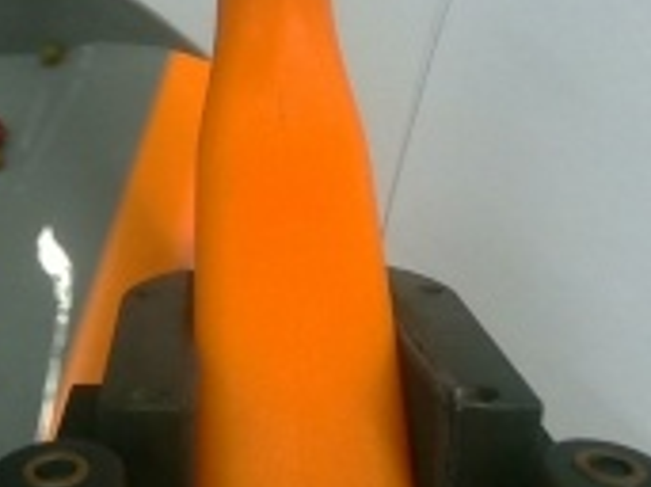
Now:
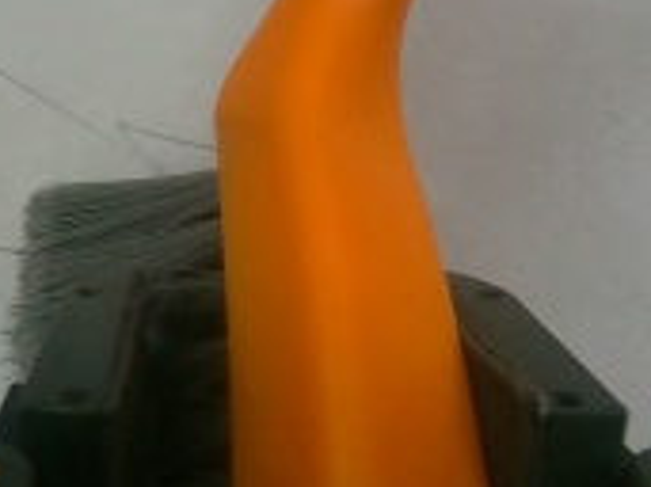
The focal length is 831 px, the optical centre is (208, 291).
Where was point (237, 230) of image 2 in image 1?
moved
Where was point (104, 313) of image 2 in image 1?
on the gripper
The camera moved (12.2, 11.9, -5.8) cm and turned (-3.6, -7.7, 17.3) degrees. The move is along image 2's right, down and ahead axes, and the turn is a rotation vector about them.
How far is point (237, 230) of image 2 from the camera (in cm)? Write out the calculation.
In image 1: it moved, so can't triangulate
Estimated depth ≈ 9.8 cm
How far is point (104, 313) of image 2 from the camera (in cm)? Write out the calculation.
In image 1: it moves with the camera, so can't triangulate
Estimated depth ≈ 9.2 cm
